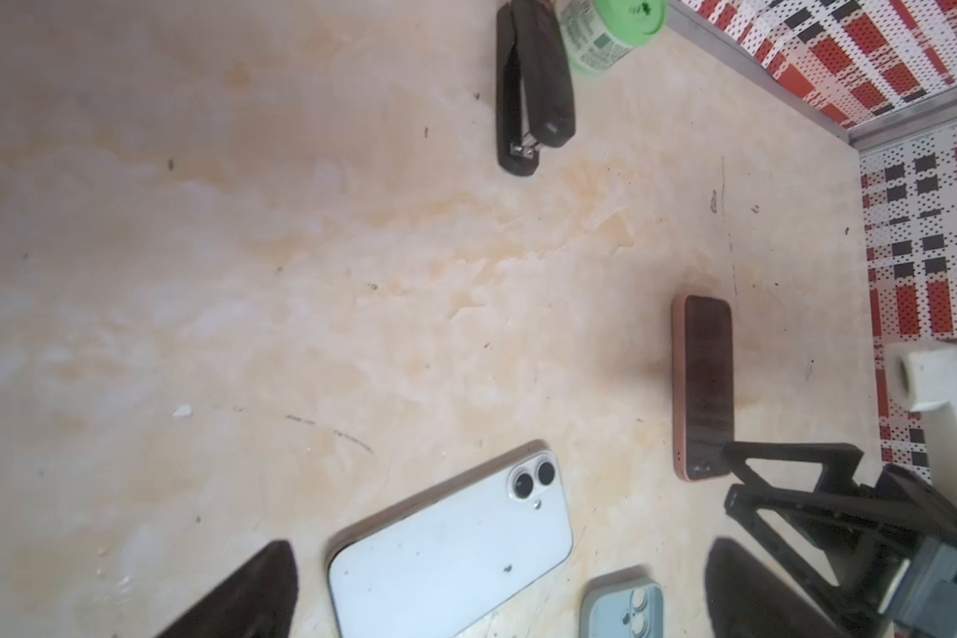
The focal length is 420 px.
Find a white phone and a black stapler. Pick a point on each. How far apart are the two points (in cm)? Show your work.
White phone: pixel (432, 572), depth ≈ 23.1 cm
Black stapler: pixel (536, 99), depth ≈ 24.5 cm
Gap across the image ≈ 25.6 cm
Depth gap = 24.5 - 23.1 = 1.4 cm
Straight-line distance = √(gap across the image² + depth gap²) = √(25.6² + 1.4²) = 25.6 cm
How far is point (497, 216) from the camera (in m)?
0.276
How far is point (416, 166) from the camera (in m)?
0.249
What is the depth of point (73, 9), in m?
0.174
